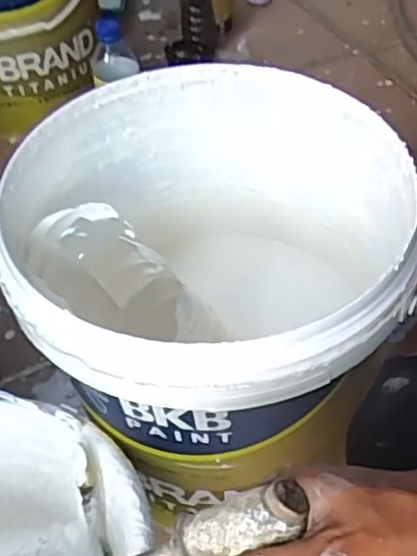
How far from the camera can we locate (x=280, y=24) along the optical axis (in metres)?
1.317

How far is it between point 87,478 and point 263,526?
259 millimetres

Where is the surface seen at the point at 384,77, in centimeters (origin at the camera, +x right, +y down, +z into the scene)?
(30.7, -34.5, 116.0)

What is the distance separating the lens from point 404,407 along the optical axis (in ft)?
1.333

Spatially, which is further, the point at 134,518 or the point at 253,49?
the point at 253,49

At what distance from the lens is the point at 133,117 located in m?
0.602

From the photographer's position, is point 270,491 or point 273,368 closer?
point 270,491

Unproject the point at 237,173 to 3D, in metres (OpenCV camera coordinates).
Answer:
(0.030, -0.102, 0.664)

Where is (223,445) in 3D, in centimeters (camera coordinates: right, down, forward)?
(1.2, 12.5, 49.3)

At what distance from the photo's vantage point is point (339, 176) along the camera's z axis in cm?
61.3

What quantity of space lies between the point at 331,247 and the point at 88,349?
1.028ft

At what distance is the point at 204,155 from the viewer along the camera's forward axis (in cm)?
65.5

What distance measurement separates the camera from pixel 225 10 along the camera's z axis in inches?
50.99

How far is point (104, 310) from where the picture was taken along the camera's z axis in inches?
22.63

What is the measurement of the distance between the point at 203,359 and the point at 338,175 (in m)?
0.283

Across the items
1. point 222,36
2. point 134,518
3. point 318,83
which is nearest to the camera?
point 134,518

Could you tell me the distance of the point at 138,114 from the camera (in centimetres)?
60.3

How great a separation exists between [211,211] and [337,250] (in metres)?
0.139

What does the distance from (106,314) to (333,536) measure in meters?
0.335

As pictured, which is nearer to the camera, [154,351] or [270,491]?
[270,491]

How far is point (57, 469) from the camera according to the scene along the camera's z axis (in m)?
0.595

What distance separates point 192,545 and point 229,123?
0.414 metres

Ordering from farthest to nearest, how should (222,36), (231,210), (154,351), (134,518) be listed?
(222,36)
(231,210)
(134,518)
(154,351)
